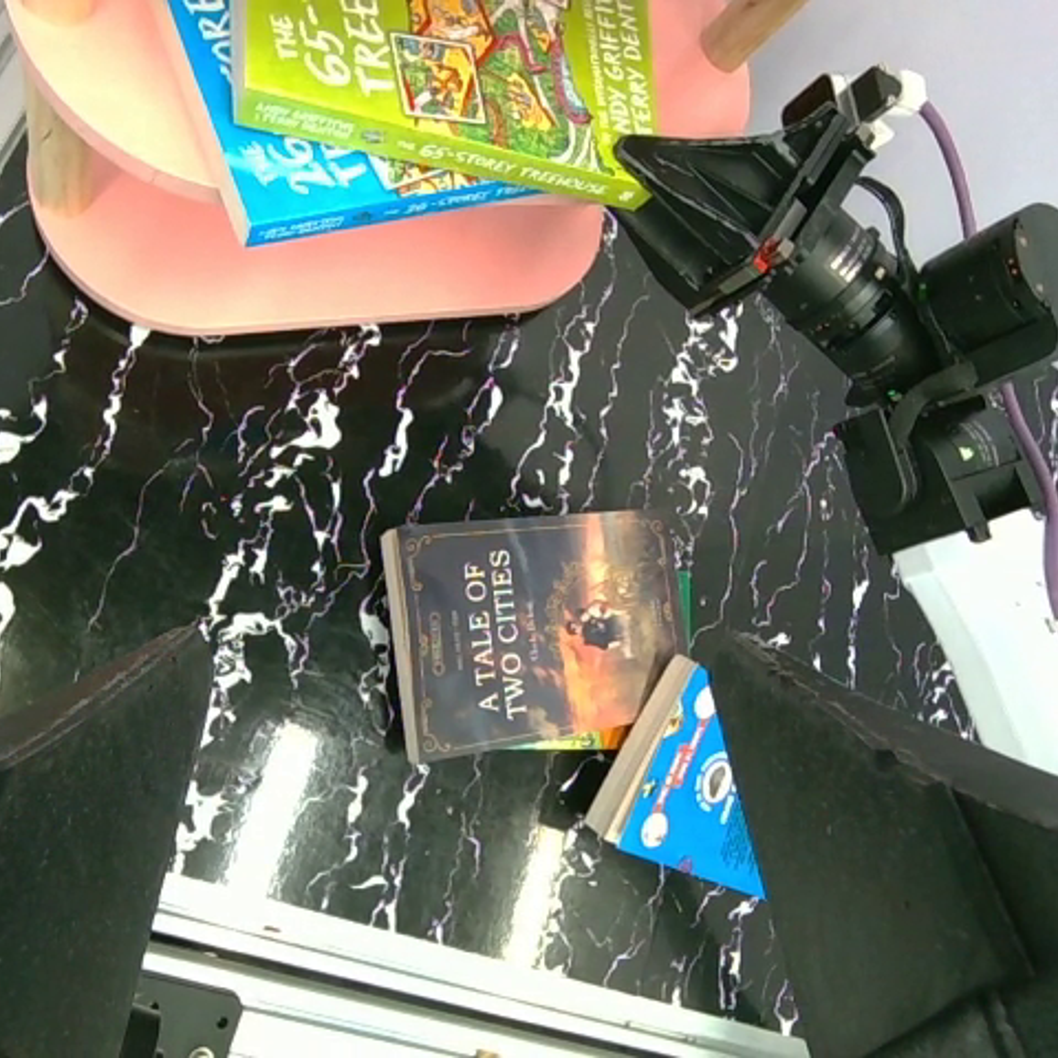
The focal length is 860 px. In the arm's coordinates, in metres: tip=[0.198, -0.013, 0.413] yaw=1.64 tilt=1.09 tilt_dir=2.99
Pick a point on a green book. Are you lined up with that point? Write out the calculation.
Green book: pixel (503, 89)
Spot straight below the gripper: (204, 677)
Gap right in the picture ≈ 0.083 m
Gap up in the picture ≈ 0.256 m
Picture right, in the arm's axes = (cos(yaw), sin(yaw)) = (cos(1.64), sin(1.64)) = (-0.069, 0.998)
Picture up, in the arm's axes = (-sin(yaw), cos(yaw)) = (-0.998, -0.069)
Move = gap right × picture right + gap up × picture up = 0.083 × (-0.069, 0.998) + 0.256 × (-0.998, -0.069) = (-0.261, 0.065) m
Target = tip + move = (0.198, -0.013) + (-0.261, 0.065) = (-0.063, 0.052) m
Distance to move = √((-0.261)² + 0.065²) = 0.269 m
Lined up (within 0.02 m)? 0.269 ≥ 0.02, so no
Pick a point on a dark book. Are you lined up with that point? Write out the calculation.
Dark book: pixel (536, 627)
Spot straight below the gripper: (204, 677)
Gap right in the picture ≈ 0.202 m
Gap up in the picture ≈ 0.036 m
Picture right, in the arm's axes = (cos(yaw), sin(yaw)) = (cos(1.64), sin(1.64)) = (-0.069, 0.998)
Picture up, in the arm's axes = (-sin(yaw), cos(yaw)) = (-0.998, -0.069)
Move = gap right × picture right + gap up × picture up = 0.202 × (-0.069, 0.998) + 0.036 × (-0.998, -0.069) = (-0.050, 0.199) m
Target = tip + move = (0.198, -0.013) + (-0.050, 0.199) = (0.148, 0.186) m
Distance to move = √((-0.050)² + 0.199²) = 0.205 m
Lined up (within 0.02 m)? 0.205 ≥ 0.02, so no
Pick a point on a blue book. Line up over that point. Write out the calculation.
Blue book: pixel (287, 188)
Spot straight below the gripper: (204, 677)
Gap right in the picture ≈ -0.004 m
Gap up in the picture ≈ 0.199 m
Picture right, in the arm's axes = (cos(yaw), sin(yaw)) = (cos(1.64), sin(1.64)) = (-0.069, 0.998)
Picture up, in the arm's axes = (-sin(yaw), cos(yaw)) = (-0.998, -0.069)
Move = gap right × picture right + gap up × picture up = -0.004 × (-0.069, 0.998) + 0.199 × (-0.998, -0.069) = (-0.198, -0.018) m
Target = tip + move = (0.198, -0.013) + (-0.198, -0.018) = (0.000, -0.031) m
Distance to move = √((-0.198)² + (-0.018)²) = 0.199 m
Already lined up (within 0.02 m)? 0.199 ≥ 0.02, so no
